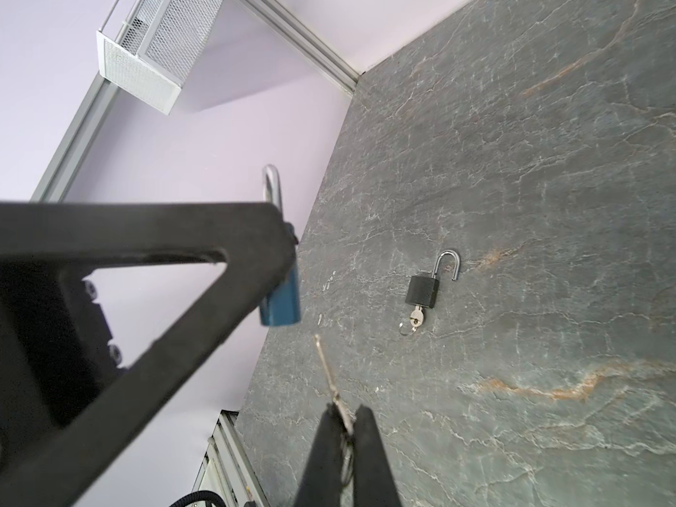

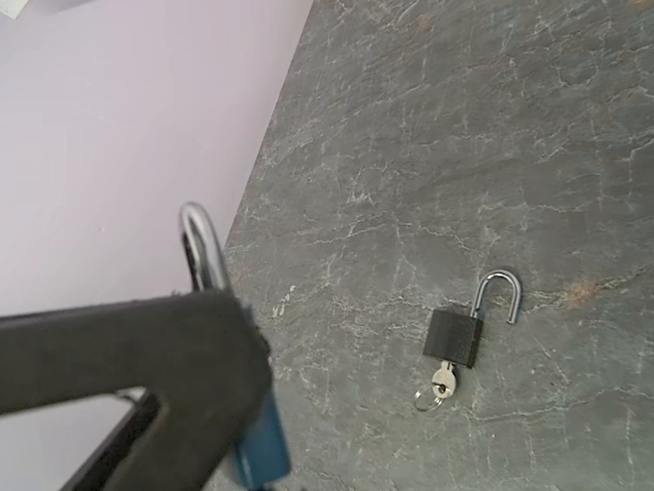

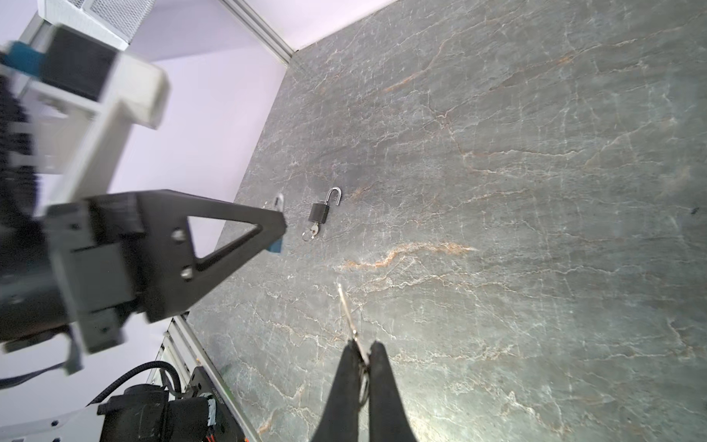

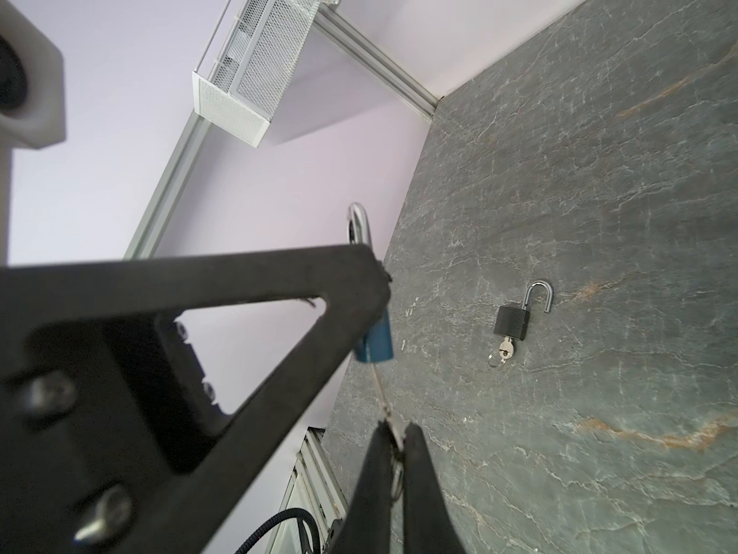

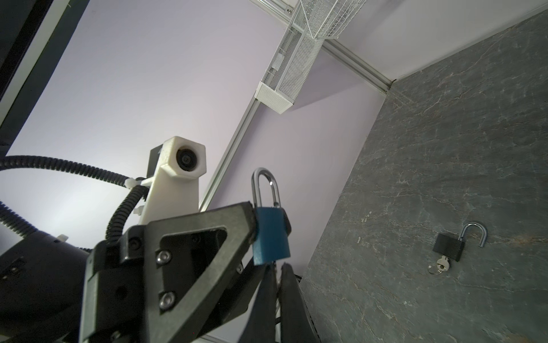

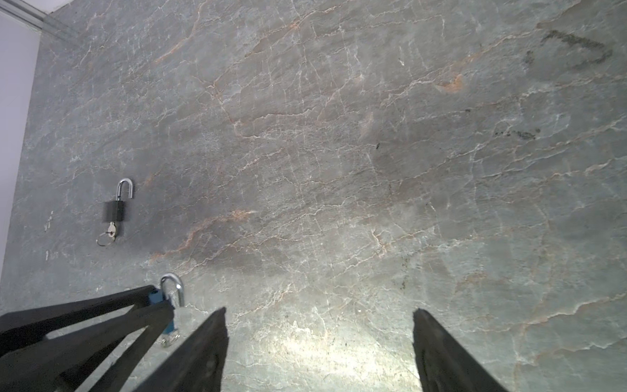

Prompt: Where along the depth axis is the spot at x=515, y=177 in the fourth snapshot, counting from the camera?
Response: 0.377 m

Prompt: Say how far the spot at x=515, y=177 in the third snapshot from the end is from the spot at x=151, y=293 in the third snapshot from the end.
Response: 0.406 m

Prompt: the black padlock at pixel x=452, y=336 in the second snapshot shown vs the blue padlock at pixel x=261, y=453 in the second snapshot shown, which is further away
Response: the black padlock

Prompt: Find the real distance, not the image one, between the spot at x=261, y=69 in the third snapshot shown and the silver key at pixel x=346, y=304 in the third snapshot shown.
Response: 0.683 m

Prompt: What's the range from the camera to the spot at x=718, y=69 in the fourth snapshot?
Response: 0.217 m

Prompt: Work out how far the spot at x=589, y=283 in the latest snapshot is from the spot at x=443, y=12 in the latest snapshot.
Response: 0.223 m

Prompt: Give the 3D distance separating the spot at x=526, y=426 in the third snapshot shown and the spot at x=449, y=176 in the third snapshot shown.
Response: 0.218 m

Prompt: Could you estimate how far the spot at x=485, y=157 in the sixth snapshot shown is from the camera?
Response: 0.183 m

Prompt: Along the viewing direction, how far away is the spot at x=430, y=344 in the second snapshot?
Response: 0.338 m

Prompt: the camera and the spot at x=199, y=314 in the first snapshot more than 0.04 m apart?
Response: yes

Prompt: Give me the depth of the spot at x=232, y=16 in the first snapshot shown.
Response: 0.615 m

